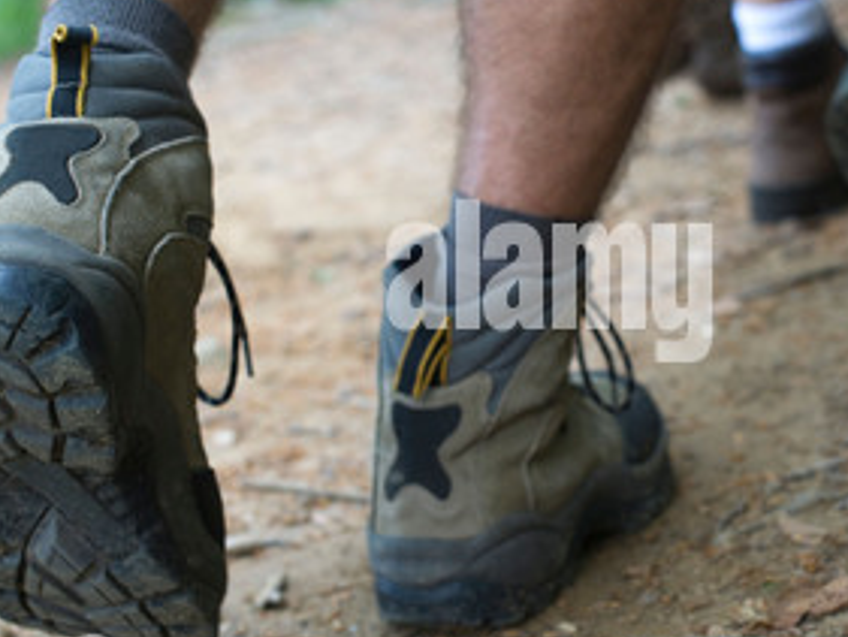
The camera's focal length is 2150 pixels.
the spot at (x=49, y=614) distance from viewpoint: 95.1 centimeters.
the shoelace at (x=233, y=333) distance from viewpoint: 110.3 centimeters.
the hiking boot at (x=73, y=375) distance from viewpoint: 87.6 centimeters.
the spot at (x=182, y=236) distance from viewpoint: 95.2 centimeters.
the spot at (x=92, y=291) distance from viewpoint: 88.8 centimeters.
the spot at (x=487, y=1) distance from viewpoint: 105.8 centimeters.
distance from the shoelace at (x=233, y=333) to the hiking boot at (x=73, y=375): 22.9 centimeters.
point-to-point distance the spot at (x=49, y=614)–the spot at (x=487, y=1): 36.1 centimeters.
